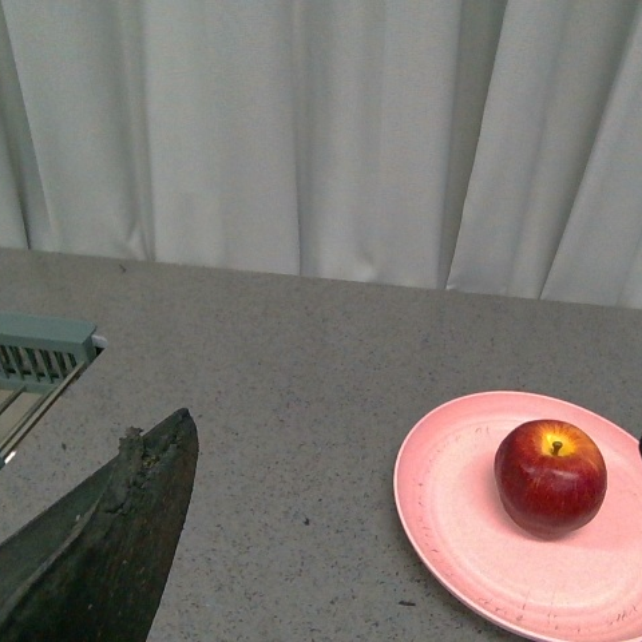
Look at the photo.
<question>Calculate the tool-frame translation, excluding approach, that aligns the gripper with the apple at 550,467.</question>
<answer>Right: 119 mm, down: 200 mm.</answer>
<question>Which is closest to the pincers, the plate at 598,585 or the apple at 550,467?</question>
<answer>The apple.</answer>
